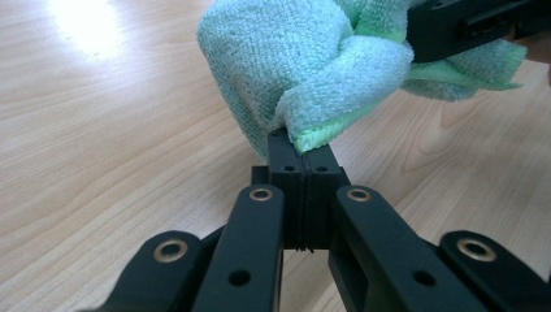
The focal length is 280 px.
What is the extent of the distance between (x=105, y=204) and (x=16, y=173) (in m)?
0.06

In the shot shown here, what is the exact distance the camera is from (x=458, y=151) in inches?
8.84

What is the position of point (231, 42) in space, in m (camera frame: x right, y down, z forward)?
(-0.016, -0.043, 0.105)

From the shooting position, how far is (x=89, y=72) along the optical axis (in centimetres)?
23.2

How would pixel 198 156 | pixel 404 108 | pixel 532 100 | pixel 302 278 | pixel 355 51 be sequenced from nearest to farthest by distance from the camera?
pixel 355 51 < pixel 302 278 < pixel 198 156 < pixel 404 108 < pixel 532 100

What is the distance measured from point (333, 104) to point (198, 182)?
0.12m

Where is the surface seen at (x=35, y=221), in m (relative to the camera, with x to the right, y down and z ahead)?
(-0.133, 0.036, 0.155)

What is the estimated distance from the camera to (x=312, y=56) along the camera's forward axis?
0.323 feet

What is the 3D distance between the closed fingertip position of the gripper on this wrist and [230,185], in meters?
0.09

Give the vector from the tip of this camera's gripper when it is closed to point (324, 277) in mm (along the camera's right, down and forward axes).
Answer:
(22, 71, 47)

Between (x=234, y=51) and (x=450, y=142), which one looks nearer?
(x=234, y=51)

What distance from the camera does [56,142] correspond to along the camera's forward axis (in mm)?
188

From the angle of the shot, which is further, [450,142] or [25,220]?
[450,142]

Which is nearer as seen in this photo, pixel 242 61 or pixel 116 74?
pixel 242 61

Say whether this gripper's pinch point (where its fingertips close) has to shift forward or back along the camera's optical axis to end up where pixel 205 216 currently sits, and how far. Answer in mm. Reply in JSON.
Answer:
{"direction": "forward", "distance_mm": 61}

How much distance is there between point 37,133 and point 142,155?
7.4 cm

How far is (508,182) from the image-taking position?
211 millimetres

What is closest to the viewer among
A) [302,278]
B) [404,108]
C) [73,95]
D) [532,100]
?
[302,278]

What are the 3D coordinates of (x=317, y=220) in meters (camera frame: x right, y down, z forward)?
(0.013, 0.019, 0.084)

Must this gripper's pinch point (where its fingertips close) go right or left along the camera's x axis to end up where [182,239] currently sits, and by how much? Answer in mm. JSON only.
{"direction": "left", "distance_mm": 26}

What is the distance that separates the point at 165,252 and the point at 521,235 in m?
0.23

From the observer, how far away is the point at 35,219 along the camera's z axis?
0.512 ft

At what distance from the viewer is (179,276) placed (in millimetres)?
54

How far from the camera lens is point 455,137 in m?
0.23

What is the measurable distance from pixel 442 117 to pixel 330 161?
208mm

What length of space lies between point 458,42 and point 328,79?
65 millimetres

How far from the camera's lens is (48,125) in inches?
7.69
